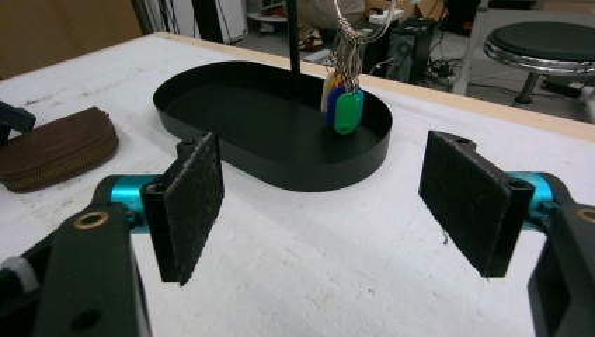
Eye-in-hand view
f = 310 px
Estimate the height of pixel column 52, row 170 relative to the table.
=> Roughly 0.7 in
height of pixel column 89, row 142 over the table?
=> Roughly 1.1 in
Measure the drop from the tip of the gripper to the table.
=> Roughly 4.3 in
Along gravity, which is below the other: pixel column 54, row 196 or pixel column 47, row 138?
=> Pixel column 54, row 196
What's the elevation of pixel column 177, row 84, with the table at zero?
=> Roughly 0.8 in
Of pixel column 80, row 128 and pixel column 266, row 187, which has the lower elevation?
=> Pixel column 266, row 187
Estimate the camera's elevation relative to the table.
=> Roughly 7.3 in
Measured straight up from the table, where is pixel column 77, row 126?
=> Roughly 1.2 in
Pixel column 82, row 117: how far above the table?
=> Roughly 1.2 in
